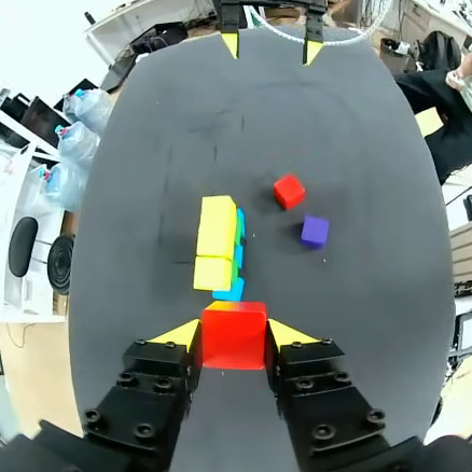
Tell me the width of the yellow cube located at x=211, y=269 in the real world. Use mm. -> 36 millimetres
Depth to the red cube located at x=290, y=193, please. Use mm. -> 279 millimetres
